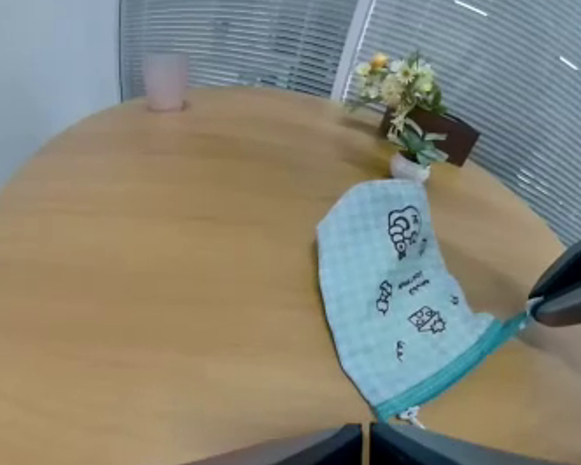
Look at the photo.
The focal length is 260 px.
camera range to the spot at (536, 355) (inches): 6.7
viewer distance to the spot at (314, 383) (inches): 5.8
distance from camera to the spot at (580, 303) (inches): 5.0
lens-to-spot at (534, 378) distance (inches): 5.9
Euclidean distance the spot at (132, 257) to the spot at (550, 112) (inches): 42.0
the spot at (550, 112) z distance from camera (inches): 22.5
distance from camera to the spot at (132, 257) (inches): 8.7
depth at the spot at (135, 299) (inches): 7.4
